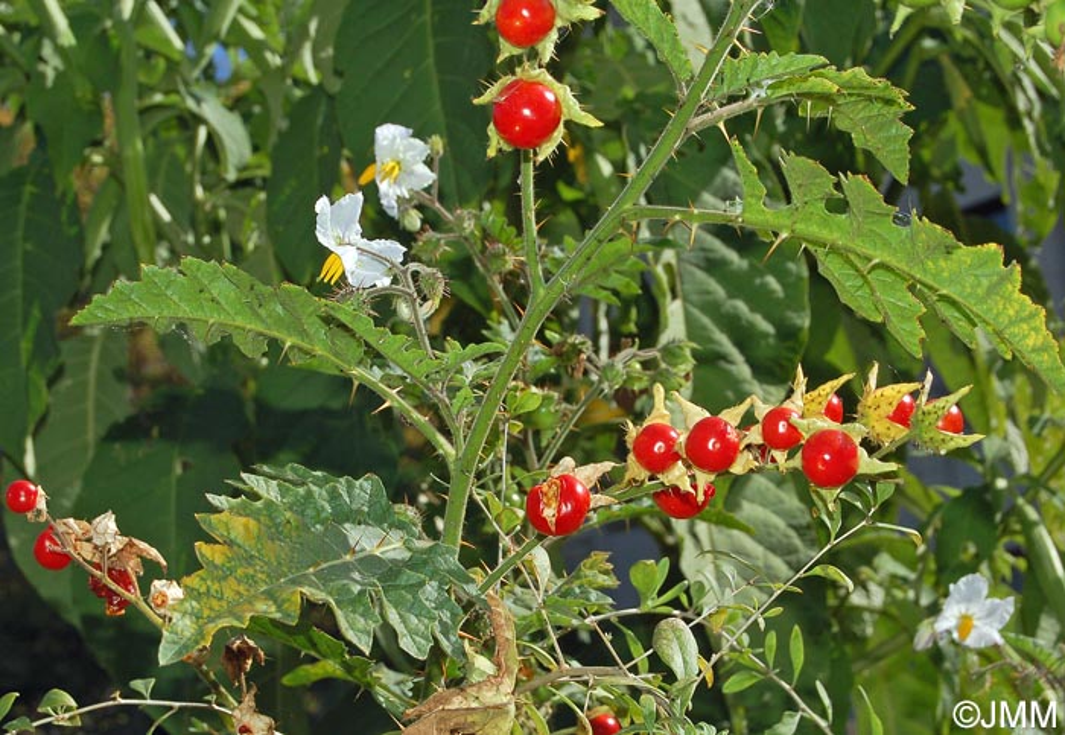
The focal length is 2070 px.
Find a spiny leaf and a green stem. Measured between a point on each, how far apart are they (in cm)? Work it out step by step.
Spiny leaf: at (259, 318), depth ≈ 54.7 cm
Green stem: at (530, 225), depth ≈ 54.9 cm
Difference in the image plane ≈ 7.6 cm
Depth difference = 54.9 - 54.7 = 0.2 cm
Total distance = √(difference in the image plane² + depth difference²) = √(7.6² + 0.2²) = 7.6 cm
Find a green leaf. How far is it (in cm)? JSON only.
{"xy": [318, 563], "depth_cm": 51.7}
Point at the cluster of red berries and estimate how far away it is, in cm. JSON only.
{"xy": [732, 452], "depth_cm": 54.4}
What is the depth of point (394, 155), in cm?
71.4
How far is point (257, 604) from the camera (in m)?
0.497
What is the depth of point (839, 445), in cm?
54.3
